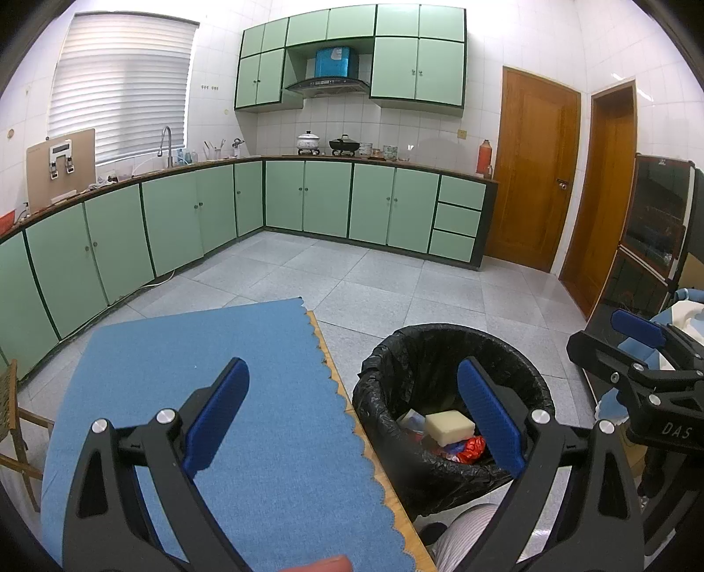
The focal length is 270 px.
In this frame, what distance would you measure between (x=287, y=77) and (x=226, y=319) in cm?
270.1

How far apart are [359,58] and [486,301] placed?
8.660 ft

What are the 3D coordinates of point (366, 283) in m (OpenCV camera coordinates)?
(0.076, -0.034, 1.814)

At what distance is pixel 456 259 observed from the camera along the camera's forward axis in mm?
2159

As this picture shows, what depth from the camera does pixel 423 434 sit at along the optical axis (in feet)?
1.69

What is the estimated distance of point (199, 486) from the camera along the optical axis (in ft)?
0.72

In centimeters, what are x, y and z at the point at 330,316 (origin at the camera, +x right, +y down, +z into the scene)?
(-13.1, 14.9, 146.1)

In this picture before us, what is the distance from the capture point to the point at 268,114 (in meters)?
2.62

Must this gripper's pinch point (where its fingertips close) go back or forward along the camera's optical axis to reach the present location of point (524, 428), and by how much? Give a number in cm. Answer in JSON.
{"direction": "back", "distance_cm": 6.8}

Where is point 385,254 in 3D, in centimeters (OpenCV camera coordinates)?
(25.8, -28.7, 228.8)

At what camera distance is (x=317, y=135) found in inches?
101.18

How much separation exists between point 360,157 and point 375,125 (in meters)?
0.51

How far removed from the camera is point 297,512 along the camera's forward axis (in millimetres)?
221

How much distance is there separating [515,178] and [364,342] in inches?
85.41

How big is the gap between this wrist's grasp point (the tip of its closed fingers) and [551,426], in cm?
9.4

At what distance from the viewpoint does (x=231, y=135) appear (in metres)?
2.40

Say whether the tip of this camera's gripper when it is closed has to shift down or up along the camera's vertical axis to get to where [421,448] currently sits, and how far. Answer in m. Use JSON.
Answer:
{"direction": "down", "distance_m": 0.166}

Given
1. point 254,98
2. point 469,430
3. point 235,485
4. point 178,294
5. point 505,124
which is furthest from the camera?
point 254,98

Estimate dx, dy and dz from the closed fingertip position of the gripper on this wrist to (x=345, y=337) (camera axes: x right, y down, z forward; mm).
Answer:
(-47, 202, 1180)

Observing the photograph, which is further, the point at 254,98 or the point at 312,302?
the point at 254,98

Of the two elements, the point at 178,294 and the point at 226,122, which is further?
the point at 226,122

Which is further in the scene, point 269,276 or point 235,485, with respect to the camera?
point 269,276

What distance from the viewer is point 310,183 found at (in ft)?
7.55

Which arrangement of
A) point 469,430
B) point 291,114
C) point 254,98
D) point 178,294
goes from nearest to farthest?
point 469,430 → point 178,294 → point 254,98 → point 291,114

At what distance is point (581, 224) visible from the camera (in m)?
1.88

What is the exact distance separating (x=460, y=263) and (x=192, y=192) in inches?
87.13

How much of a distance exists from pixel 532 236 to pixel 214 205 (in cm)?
297.9
